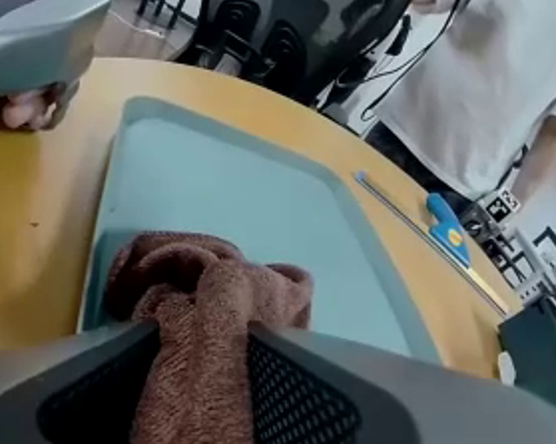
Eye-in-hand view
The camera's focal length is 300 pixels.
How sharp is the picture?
The picture is somewhat soft and grainy, with fine details blurred.
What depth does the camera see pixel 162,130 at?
22.0 centimeters.
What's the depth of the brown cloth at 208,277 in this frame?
11.0 centimeters.
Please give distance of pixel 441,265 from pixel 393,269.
17.6 centimeters.
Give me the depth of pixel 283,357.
8.6 centimeters.
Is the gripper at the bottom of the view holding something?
Yes, something soft is held between its two jaws.
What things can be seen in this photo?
A brown cloth, a pale blue-green tray, a long thin tool with a blue handle, a wooden-coloured table, grey grippers and part of a person in a white top are in view.
